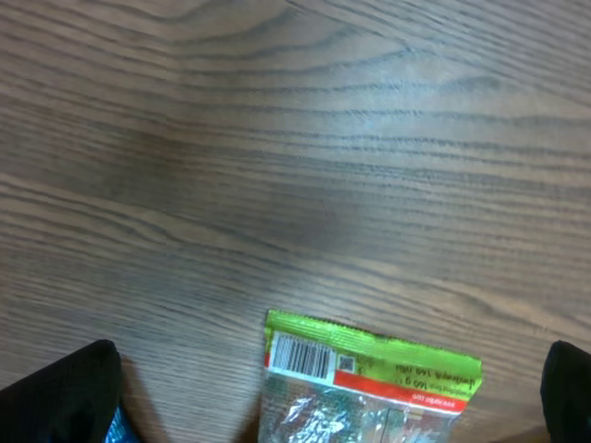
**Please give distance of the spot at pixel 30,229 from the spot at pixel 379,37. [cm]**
It comes to 21.5 centimeters.

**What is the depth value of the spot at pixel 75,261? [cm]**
Approximately 23.4 centimeters.

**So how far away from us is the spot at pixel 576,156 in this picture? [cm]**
I'd estimate 22.1 centimeters.

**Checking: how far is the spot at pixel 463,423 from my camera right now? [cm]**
Around 26.7 centimeters.

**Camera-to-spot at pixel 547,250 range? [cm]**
Close to 23.6 centimeters.

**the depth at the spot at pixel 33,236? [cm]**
Looks like 23.0 centimeters.

